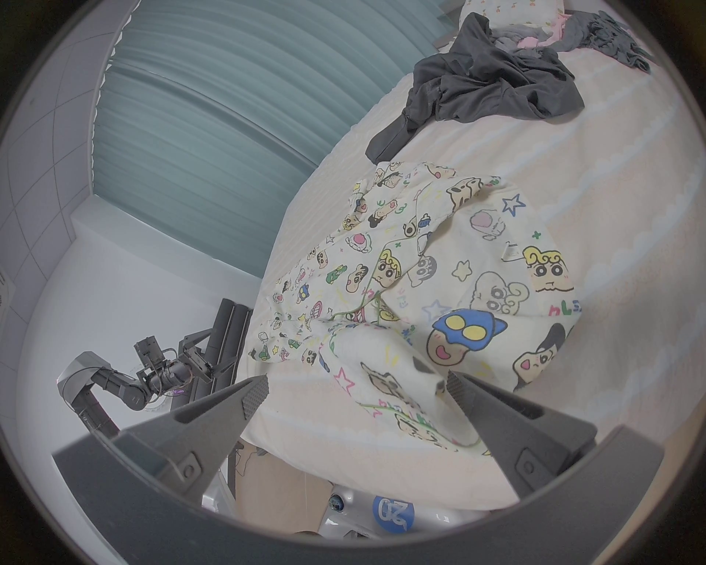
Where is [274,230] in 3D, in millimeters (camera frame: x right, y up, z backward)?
(-844, 565, -1923)

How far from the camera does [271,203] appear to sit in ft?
5.433

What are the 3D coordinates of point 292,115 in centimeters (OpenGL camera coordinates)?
(-43.6, 120.8, -105.9)

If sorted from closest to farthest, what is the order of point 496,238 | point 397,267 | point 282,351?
point 496,238, point 397,267, point 282,351

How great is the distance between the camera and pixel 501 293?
0.389ft

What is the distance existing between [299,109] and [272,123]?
0.757 ft

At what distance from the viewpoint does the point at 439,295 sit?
0.169 m

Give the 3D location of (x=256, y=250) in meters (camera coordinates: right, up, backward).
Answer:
(-1.155, 0.391, -2.116)

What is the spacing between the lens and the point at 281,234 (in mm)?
1058

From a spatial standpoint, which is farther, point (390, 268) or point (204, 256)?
point (204, 256)

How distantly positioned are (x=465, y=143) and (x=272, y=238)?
211.1 cm

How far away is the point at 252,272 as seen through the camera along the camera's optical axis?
7.798ft

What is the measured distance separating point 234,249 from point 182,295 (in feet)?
2.647

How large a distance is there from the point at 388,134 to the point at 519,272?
394 mm

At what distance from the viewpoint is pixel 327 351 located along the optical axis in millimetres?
176

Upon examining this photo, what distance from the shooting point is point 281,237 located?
101.8 cm

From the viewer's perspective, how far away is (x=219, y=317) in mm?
1853

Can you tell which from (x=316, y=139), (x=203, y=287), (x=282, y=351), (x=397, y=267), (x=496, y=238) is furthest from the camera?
(x=203, y=287)

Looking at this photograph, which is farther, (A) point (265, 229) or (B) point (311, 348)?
(A) point (265, 229)

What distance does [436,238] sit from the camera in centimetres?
19.6

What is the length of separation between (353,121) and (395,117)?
36.10 inches

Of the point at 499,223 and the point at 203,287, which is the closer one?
the point at 499,223

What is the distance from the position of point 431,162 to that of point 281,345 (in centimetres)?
44.5
